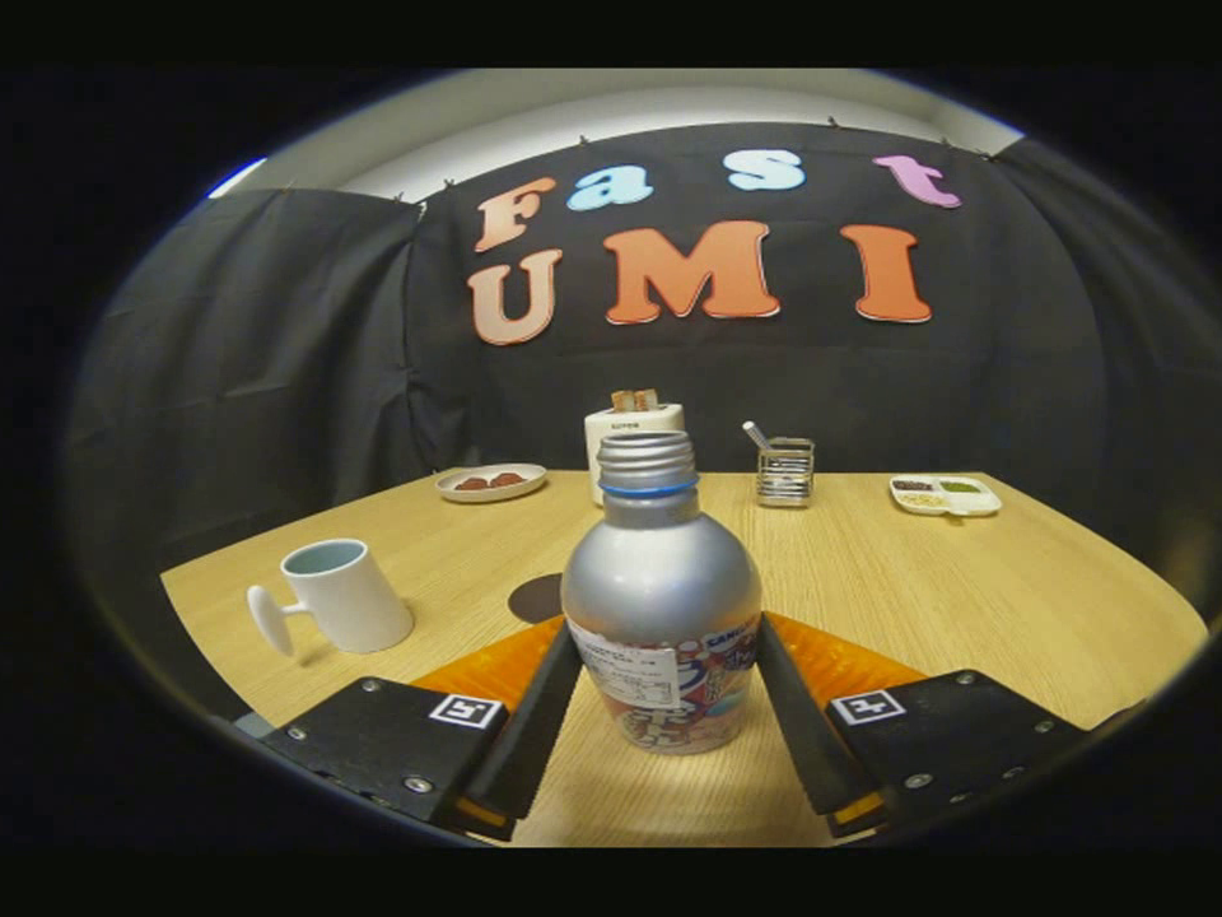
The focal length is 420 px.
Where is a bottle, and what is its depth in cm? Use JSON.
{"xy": [658, 587], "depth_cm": 10.9}
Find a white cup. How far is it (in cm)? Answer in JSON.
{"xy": [335, 577], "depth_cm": 19.9}
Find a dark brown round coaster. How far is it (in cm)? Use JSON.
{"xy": [533, 600], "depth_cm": 32.5}
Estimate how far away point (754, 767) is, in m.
0.140
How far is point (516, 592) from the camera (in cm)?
33.5
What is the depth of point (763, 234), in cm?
66.2
